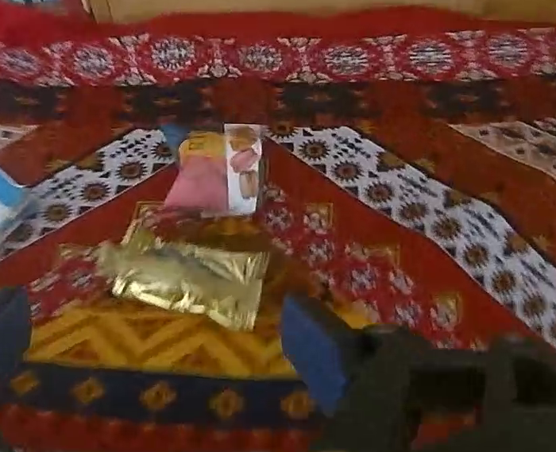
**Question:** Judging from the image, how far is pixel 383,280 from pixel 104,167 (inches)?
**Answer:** 6.3 in

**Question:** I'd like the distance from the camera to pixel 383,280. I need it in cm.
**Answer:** 27.9 cm

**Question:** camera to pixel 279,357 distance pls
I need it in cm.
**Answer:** 26.3 cm

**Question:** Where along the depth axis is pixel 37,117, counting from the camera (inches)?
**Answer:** 12.9 in

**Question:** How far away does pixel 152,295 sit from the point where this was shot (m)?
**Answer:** 0.268 m

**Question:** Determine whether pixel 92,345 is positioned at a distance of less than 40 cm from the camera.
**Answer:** yes

